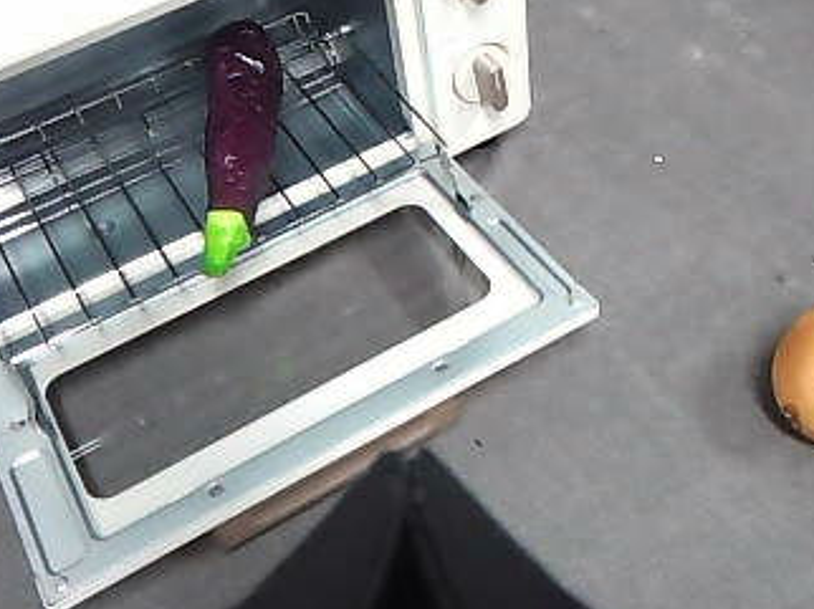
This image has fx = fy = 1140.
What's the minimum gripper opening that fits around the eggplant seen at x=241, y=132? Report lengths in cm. 3.6 centimeters
